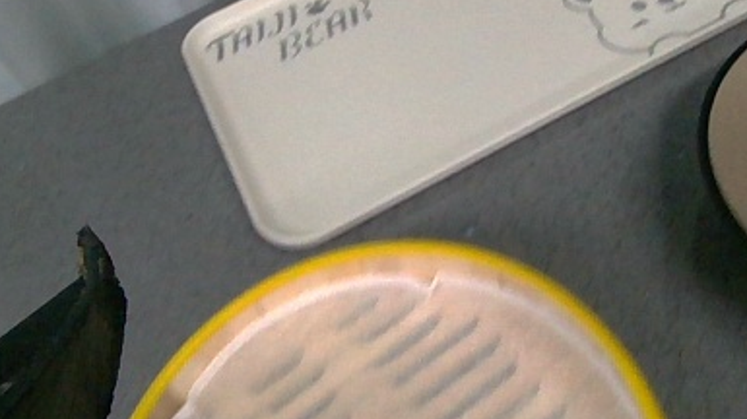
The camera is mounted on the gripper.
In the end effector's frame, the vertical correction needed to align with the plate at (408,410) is 20.1 centimeters down.
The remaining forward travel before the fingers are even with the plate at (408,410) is 15.0 centimeters.
